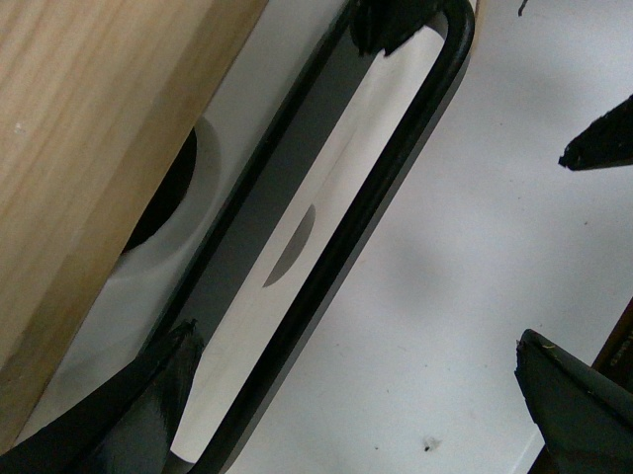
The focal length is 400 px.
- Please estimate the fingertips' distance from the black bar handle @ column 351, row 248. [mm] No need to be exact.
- 20 millimeters.
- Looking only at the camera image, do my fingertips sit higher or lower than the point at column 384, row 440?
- Higher.
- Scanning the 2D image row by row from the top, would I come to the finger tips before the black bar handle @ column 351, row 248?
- No.
